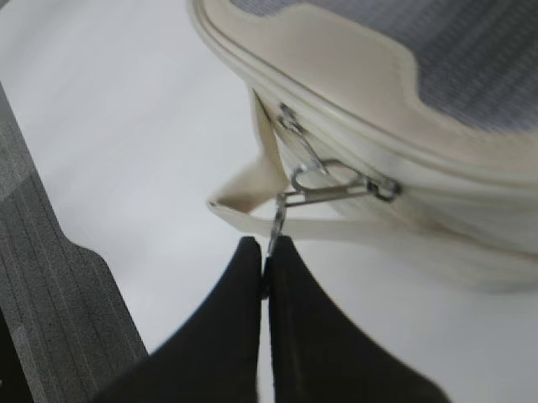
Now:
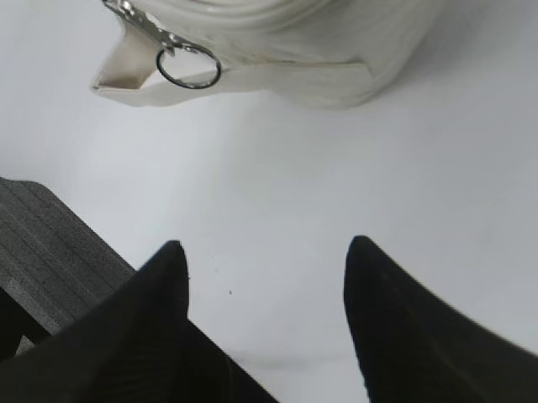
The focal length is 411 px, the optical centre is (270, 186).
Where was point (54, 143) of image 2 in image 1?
[122, 209]
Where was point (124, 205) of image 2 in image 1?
[172, 304]
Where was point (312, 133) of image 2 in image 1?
[430, 299]
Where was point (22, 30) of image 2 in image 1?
[134, 92]
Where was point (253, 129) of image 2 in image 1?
[353, 268]
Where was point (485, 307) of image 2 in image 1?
out of view
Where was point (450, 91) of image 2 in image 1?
out of view
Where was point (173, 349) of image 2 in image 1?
on the gripper
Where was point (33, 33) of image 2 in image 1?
[143, 98]
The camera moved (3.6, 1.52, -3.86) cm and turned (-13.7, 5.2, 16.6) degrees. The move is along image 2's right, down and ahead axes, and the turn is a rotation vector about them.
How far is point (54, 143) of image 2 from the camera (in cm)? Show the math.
Same point in image 1: (122, 209)
Lens distortion: small
Without the rotation = (122, 209) rotated by (13.7, -5.2, -16.6) degrees = (77, 159)
Shift in x = 77 - 54 = 23 px
Pixels from centre = 77 - 270 = -193 px
Depth = (focal length * move right - pixels from centre * move ahead) / shift = (411 * 3.6 - (-193) * (-3.86)) / 23 = (1479.6 - 744.98) / 23 = 734.62 / 23 = 31.9 cm
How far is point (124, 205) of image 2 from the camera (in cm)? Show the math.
Same point in image 1: (172, 304)
Lens distortion: small
Without the rotation = (172, 304) rotated by (13.7, -5.2, -16.6) degrees = (161, 233)
Shift in x = 161 - 124 = 37 px
Pixels from centre = 161 - 270 = -109 px
Depth = (focal length * move right - pixels from centre * move ahead) / shift = (411 * 3.6 - (-109) * (-3.86)) / 37 = (1479.6 - 420.74) / 37 = 1058.86 / 37 = 28.6 cm
